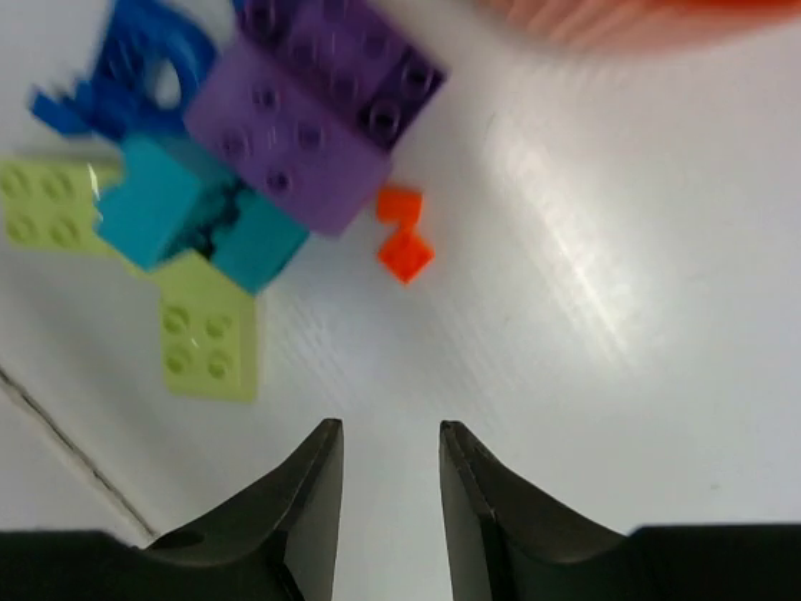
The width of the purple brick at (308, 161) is 31 millimetres.
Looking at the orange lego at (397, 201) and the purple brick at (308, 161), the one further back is the orange lego.
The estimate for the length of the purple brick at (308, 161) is 58 millimetres.
